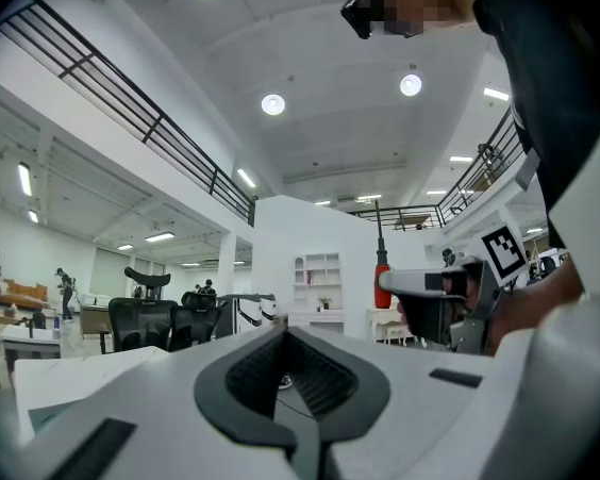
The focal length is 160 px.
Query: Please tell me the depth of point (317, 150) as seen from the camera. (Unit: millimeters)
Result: 5282 millimeters
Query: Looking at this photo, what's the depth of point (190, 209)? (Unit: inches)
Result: 88.7 inches
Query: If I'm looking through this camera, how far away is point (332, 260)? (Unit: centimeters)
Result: 327.0 centimeters
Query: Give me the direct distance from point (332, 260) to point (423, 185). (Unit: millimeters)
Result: 5426 millimeters
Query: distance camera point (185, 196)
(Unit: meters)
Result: 2.104 meters
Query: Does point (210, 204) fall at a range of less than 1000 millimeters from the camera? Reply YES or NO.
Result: NO
